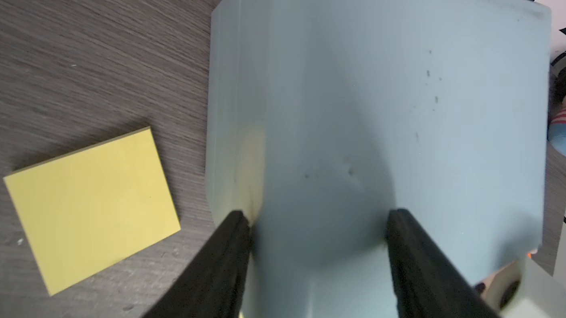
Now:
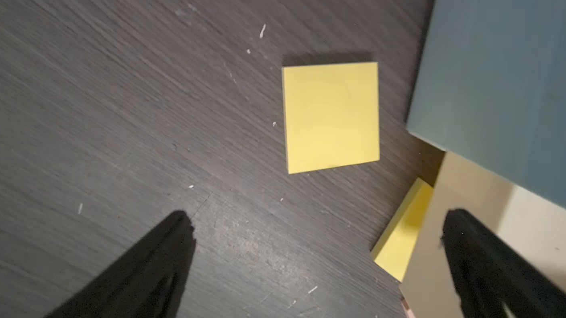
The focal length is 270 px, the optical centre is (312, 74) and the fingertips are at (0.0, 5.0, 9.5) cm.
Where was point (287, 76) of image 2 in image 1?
[14, 185]
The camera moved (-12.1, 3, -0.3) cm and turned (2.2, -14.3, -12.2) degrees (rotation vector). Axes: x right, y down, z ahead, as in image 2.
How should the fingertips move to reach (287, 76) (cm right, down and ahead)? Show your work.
In image 1: (14, 185)
Lens distortion: small
With the camera's turn undone = (14, 185) rotated by (-2.2, 14.3, 12.2) degrees = (118, 126)
Parallax in x = 118 − 287 = -169 px
Pixels from centre = 118 − 312 = -194 px
Depth = (focal length × move right − pixels from centre × move ahead) / parallax = (270 × (-12.1) − (-194) × (-0.3)) / (-169) = (-3267 − 58.2) / (-169) = -3325.2 / (-169) = 19.7 cm
Right of the camera = (x − centre x) × depth / focal length = (287 − 312) × 19.7 / 270 = -1.8 cm
Down from the camera = (y − centre y) × depth / focal length = (76 − 74) × 19.7 / 270 = 0.1 cm
Offset = (right, down, depth) − fingertips = (-1.8, 0.1, 19.7) − (0.0, 5.0, 9.5) = (-1.8, -4.9, 10.2) cm
Between the fingers? no
